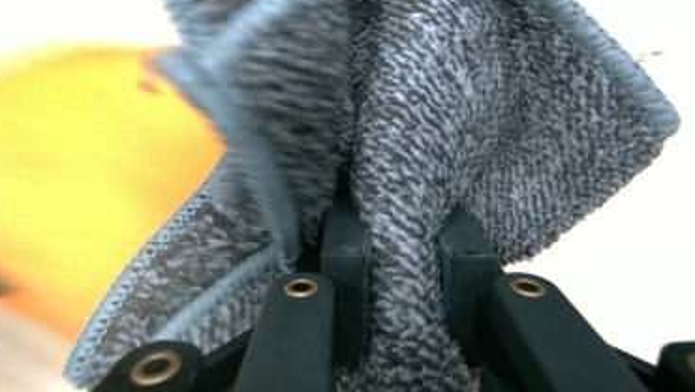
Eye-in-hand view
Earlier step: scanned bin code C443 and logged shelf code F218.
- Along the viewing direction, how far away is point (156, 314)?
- 9.2 cm
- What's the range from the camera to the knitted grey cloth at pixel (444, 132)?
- 8.5 cm
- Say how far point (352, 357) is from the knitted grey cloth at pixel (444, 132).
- 4.8 cm
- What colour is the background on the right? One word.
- White
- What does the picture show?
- A black robot gripper is holding a fuzzy grey cloth with stitched blue-grey edges, with a blurry orange-yellow shape behind it on a pale background.
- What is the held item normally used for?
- It is normally used for wiping or drying things.
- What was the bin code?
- The bin code was C443.
